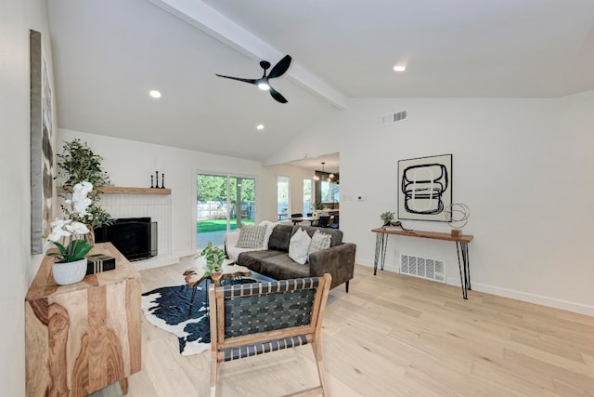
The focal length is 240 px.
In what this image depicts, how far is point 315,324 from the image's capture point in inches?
62.7

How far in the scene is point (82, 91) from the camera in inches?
144

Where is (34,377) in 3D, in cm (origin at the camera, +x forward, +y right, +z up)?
(132, -144, -98)

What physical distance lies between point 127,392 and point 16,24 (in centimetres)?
227

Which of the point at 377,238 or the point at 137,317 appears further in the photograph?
the point at 377,238

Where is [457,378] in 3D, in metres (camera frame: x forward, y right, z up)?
(1.88, 1.25, -1.40)

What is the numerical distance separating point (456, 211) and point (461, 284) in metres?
1.09

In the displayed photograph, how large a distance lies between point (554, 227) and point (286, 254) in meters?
3.58

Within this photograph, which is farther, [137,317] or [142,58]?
[142,58]

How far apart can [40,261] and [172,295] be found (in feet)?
5.50

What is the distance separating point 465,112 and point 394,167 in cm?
133

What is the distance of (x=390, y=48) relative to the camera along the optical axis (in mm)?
2537

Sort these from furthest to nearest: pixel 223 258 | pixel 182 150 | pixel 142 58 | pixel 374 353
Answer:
pixel 182 150, pixel 142 58, pixel 223 258, pixel 374 353

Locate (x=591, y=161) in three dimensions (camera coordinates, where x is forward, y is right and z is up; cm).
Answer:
(285, 349, 44)

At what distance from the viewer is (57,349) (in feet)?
4.61

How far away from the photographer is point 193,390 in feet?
5.74

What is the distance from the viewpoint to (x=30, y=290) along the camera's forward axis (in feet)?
4.65

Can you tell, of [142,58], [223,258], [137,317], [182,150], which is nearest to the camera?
[137,317]

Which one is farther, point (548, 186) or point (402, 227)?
point (402, 227)

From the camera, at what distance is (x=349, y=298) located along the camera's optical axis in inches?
130

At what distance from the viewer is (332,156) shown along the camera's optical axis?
6508 mm

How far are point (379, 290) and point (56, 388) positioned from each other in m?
3.44

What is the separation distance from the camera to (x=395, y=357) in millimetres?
2115
